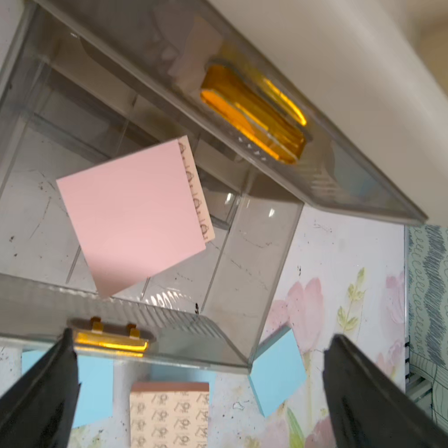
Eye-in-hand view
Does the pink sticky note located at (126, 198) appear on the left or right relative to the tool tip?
left
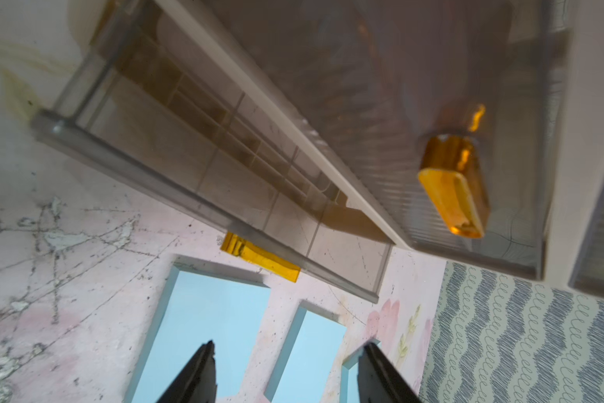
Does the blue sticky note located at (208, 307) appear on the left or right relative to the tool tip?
left
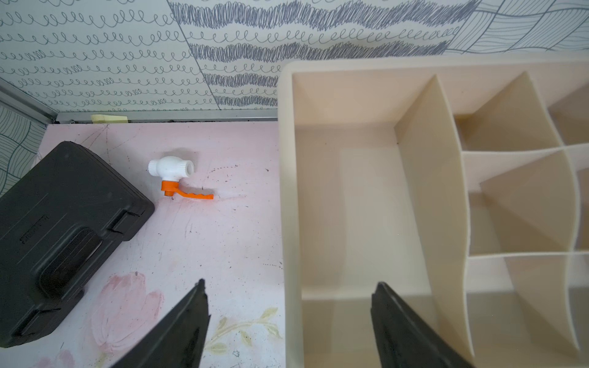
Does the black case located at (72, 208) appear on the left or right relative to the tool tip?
left
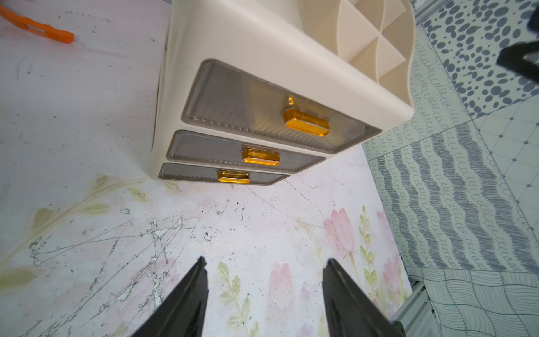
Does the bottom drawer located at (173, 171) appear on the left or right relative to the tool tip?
left
